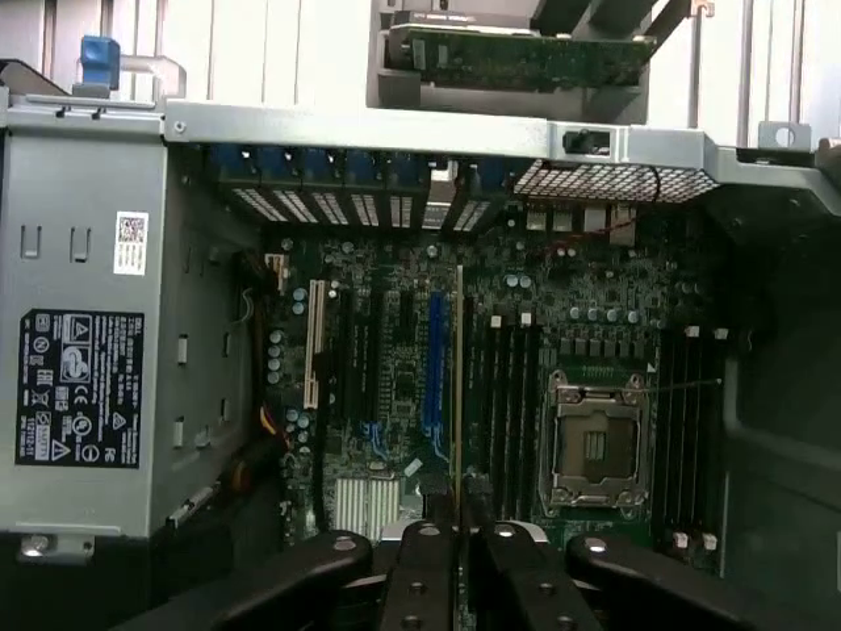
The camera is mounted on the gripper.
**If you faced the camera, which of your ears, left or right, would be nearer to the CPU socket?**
left

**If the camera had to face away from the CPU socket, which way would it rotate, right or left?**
left

